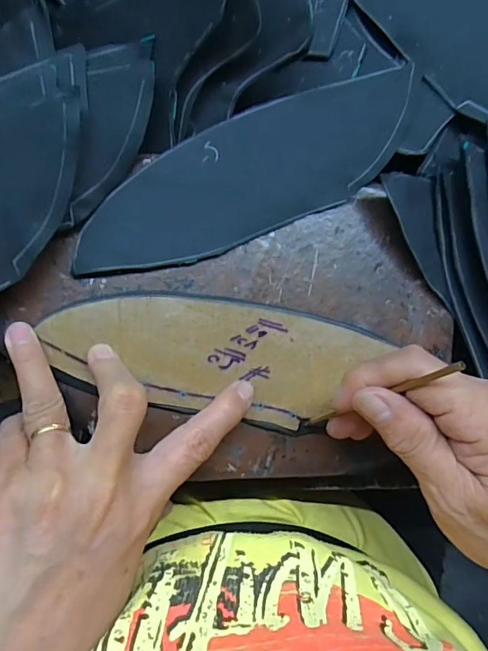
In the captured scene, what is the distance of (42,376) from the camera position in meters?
0.221

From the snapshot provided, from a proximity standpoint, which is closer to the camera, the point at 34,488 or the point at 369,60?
the point at 34,488

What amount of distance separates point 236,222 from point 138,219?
2.11 inches

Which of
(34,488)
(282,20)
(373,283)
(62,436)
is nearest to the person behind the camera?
(34,488)

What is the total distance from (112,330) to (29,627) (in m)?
0.131

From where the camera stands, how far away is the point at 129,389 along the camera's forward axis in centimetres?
19.8

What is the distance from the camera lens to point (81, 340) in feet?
0.792

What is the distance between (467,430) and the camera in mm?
188

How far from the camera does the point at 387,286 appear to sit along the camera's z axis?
0.278 meters

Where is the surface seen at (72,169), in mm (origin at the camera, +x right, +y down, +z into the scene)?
(-84, -76, 227)

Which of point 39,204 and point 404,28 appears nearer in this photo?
point 39,204

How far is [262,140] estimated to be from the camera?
0.265 metres

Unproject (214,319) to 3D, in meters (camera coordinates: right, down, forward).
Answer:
(-0.016, -0.003, 0.254)

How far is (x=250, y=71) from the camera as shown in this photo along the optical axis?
0.827 ft

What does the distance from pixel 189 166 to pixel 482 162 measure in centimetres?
16.5

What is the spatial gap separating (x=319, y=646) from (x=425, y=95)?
296mm

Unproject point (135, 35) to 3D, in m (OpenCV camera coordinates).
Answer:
(-0.055, -0.147, 0.236)

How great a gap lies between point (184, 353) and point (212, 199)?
0.284ft

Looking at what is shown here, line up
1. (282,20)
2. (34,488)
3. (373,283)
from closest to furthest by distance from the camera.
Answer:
(34,488) < (282,20) < (373,283)

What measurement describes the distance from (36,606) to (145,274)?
15.6cm

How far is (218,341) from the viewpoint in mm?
254

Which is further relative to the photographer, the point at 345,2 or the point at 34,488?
the point at 345,2

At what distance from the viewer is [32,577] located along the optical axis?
0.569 ft
